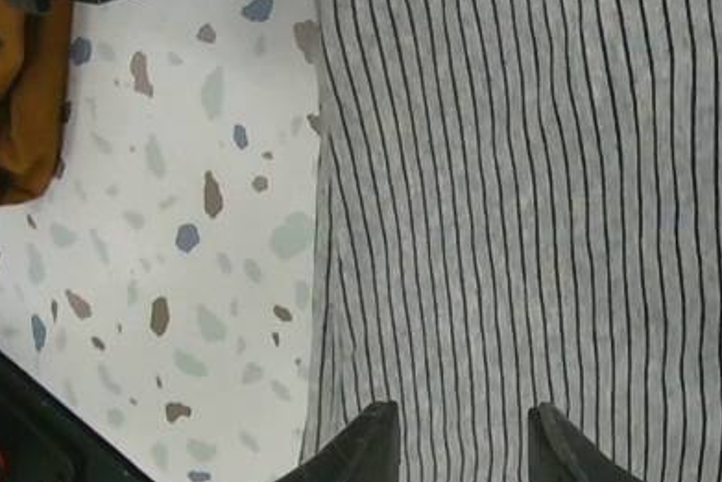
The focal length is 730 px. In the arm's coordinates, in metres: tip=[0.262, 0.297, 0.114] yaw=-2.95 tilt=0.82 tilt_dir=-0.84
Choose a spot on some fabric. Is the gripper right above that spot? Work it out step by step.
Fabric: at (565, 113)
Where the gripper would land: (613, 329)
Error right in the image ~ -0.016 m
Error up in the image ~ 0.068 m
Image right, in the arm's axes = (cos(yaw), sin(yaw)) = (cos(-2.95), sin(-2.95)) = (-0.982, -0.190)
Image up, in the arm's axes = (-sin(yaw), cos(yaw)) = (0.190, -0.982)
Move = error right * image right + error up * image up = -0.016 * (-0.982, -0.190) + 0.068 * (0.190, -0.982) = (0.029, -0.064) m
New position = tip + move = (0.262, 0.297) + (0.029, -0.064) = (0.291, 0.233) m
Length of the move = sqrt(0.029**2 + (-0.064)**2) = 0.070 m
Lined up (within 0.02 m)? 0.070 >= 0.02, so no
